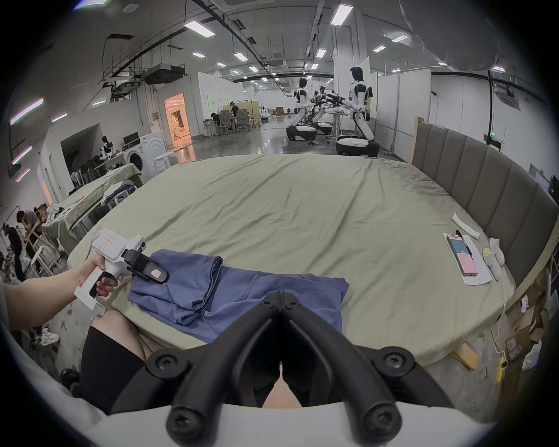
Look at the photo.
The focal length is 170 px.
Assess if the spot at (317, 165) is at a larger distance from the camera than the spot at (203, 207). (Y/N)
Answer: Y
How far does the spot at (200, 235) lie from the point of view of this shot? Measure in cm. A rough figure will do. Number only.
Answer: 44
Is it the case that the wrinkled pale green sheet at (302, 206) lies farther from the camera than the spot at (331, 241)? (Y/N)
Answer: Y
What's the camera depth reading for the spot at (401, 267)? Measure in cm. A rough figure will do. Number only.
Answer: 31
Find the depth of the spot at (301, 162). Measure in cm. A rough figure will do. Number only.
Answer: 92
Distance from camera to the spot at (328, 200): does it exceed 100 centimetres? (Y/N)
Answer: N
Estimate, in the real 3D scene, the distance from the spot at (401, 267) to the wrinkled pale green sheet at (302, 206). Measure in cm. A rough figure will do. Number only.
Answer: 34
